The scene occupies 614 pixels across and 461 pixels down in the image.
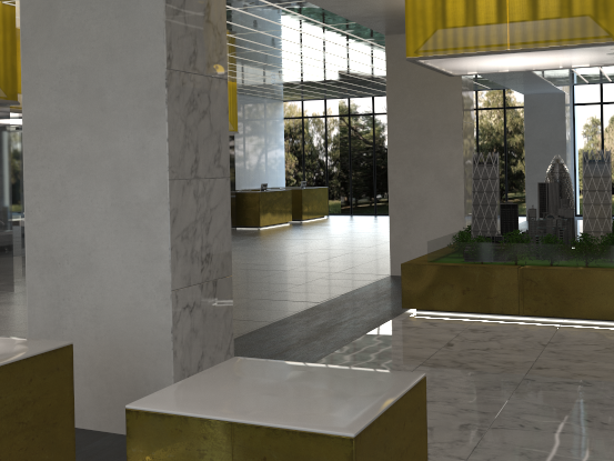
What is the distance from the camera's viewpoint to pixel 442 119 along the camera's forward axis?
21.5 meters

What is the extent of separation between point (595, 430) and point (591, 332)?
552 cm

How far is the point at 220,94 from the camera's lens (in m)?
9.50

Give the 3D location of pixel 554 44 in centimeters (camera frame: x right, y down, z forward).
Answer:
(359, -277, 1497)

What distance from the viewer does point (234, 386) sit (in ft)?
18.8

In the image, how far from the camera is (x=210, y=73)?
9264 mm

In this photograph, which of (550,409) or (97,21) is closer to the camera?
(97,21)

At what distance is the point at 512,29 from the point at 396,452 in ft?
35.5

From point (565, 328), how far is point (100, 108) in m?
8.97

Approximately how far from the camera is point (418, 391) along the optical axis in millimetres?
6020

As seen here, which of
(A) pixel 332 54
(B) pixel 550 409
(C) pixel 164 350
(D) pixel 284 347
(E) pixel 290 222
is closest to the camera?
(C) pixel 164 350

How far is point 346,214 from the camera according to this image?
4886cm

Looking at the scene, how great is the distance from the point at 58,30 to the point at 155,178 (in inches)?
69.5

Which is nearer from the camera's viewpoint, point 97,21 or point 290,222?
point 97,21

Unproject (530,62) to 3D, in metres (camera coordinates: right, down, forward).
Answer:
(3.69, -2.86, 17.03)

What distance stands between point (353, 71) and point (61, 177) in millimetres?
27230

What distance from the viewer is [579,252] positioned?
15764 mm

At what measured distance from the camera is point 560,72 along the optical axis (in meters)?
38.9

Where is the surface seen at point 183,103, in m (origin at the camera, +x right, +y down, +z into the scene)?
(-1.13, -1.17, 8.72)

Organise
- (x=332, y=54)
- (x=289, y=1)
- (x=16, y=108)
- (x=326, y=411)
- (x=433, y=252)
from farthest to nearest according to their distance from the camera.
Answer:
(x=332, y=54)
(x=16, y=108)
(x=289, y=1)
(x=433, y=252)
(x=326, y=411)

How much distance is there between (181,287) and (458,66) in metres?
9.78

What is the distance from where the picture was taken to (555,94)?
139ft

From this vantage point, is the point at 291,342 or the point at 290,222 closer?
the point at 291,342
